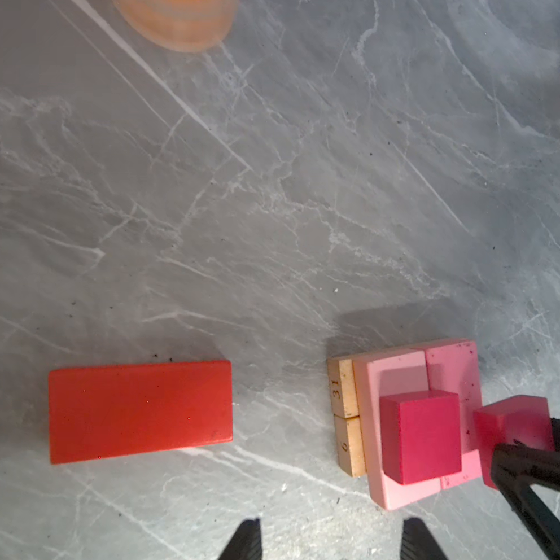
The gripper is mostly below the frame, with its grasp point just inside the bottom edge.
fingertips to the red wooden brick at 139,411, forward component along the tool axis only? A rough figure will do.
5 cm.
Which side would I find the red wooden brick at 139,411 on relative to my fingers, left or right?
Left.
